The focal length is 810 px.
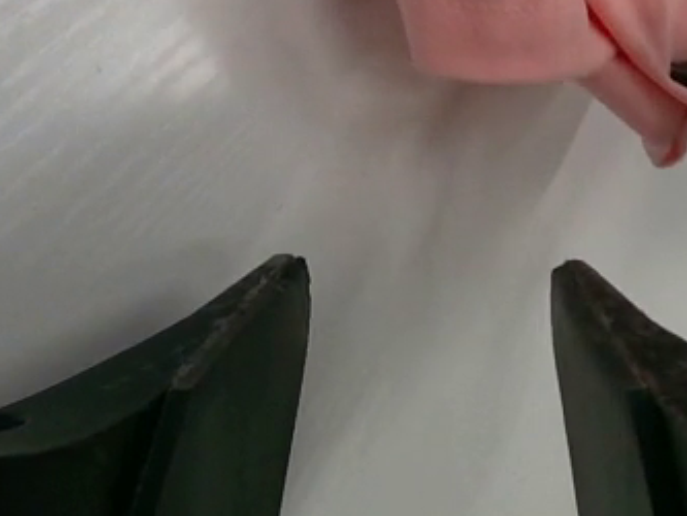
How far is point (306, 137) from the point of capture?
18.3 centimetres

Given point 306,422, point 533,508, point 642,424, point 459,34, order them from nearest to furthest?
1. point 642,424
2. point 459,34
3. point 306,422
4. point 533,508

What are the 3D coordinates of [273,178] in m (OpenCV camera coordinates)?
(-0.015, -0.017, 0.176)

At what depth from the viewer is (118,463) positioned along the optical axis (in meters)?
0.07

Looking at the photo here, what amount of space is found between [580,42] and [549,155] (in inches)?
3.76

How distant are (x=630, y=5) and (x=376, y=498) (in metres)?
0.14

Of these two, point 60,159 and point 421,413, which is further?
point 421,413

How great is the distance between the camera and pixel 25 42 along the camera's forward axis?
136mm

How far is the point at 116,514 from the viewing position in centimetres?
7.2

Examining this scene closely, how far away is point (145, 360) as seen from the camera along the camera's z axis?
0.10 metres

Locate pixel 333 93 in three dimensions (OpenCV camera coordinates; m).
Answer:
(-0.002, -0.038, 0.188)

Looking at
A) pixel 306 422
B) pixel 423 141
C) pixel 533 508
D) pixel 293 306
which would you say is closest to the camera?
pixel 293 306

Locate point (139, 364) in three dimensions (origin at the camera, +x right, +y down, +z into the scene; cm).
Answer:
(-2.3, 1.2, 9.9)

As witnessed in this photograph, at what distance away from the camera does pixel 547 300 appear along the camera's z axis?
26.8 cm

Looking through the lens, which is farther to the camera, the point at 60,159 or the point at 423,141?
the point at 423,141

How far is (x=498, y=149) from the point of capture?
24.2 centimetres

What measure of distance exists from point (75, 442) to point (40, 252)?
0.07 meters

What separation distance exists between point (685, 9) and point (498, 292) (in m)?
0.10

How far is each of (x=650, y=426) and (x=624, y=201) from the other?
25.8 cm

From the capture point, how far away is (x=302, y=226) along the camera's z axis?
18.3 centimetres

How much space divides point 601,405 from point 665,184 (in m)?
0.28

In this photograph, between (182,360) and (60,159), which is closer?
(182,360)

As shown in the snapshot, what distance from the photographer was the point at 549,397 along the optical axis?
27.1cm
